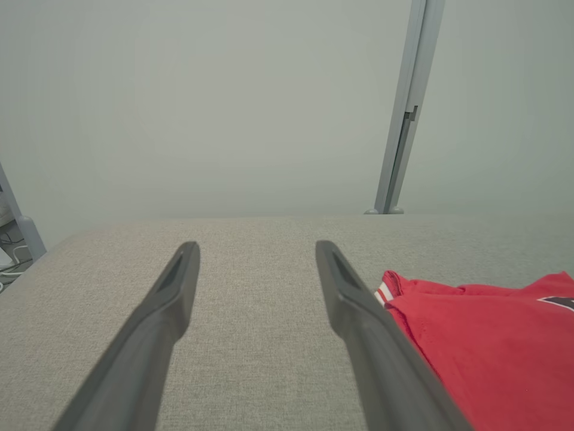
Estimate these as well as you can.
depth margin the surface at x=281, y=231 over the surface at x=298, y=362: 20.2 cm
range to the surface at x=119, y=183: 72.8 cm
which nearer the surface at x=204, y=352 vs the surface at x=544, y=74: the surface at x=204, y=352
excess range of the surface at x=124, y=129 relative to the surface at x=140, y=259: 30.1 cm
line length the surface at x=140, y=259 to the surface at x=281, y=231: 20.2 cm
